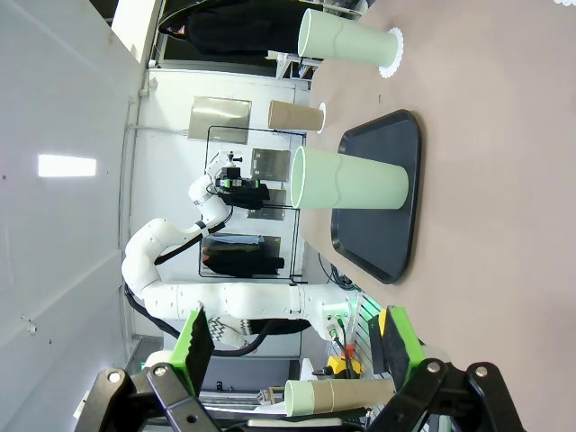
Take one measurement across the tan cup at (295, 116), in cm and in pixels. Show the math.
Actual span ≈ 7.2 cm
Endpoints: (295, 129), (296, 104)
Apparent span = √((296 - 295)² + (129 - 104)²) = 25 px
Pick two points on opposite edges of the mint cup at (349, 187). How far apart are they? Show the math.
Actual span ≈ 7.2 cm
Endpoints: (349, 155), (349, 207)
Apparent span = 207 - 155 = 52 px
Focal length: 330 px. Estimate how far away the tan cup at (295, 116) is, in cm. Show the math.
Distance from the camera = focal length × actual span / apparent span = 330 × 7.2 / 25 = 95.0 cm
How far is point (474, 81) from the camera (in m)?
0.302
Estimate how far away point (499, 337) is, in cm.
25.4
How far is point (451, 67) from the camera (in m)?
0.342
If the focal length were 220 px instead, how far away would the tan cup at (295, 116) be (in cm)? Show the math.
Distance from the camera = focal length × actual span / apparent span = 220 × 7.2 / 25 = 63.4 cm
